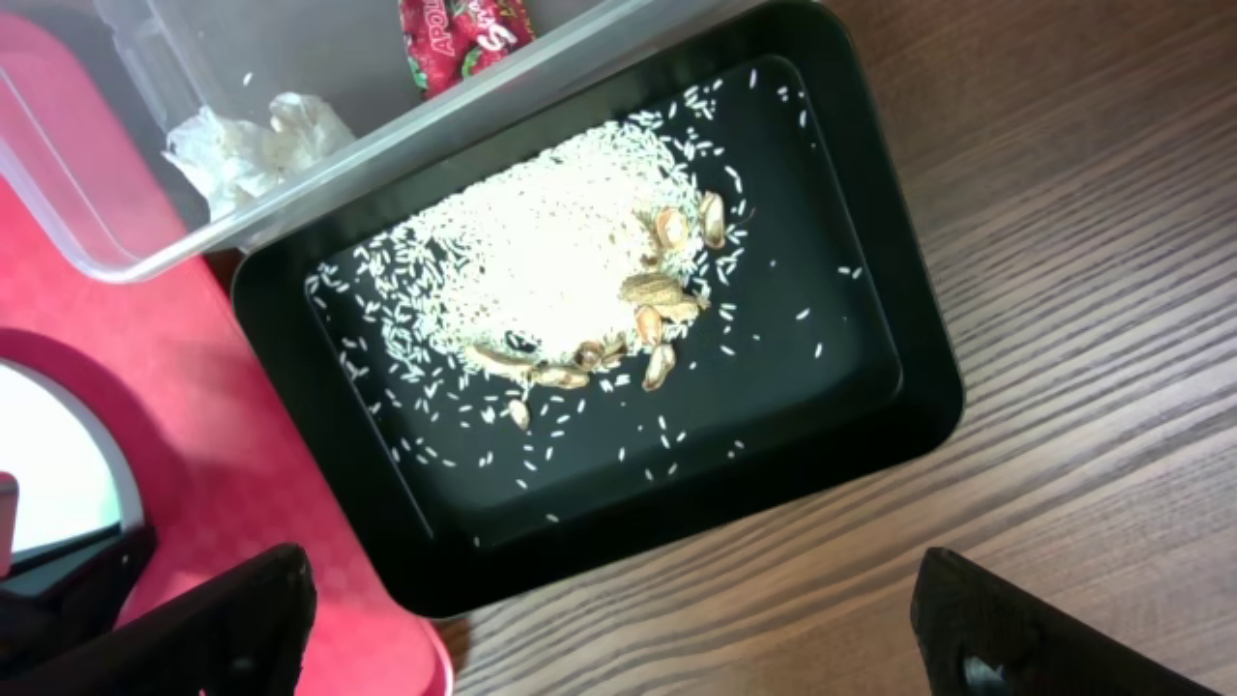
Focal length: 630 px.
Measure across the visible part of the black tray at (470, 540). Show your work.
Physical span: about 27.2 cm
Edge pixels: (323, 469), (900, 203)
Apparent span = sqrt((900 - 323)^2 + (469 - 203)^2) = 635 px
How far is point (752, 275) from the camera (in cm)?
28.2
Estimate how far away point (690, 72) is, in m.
0.261
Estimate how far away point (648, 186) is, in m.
0.275
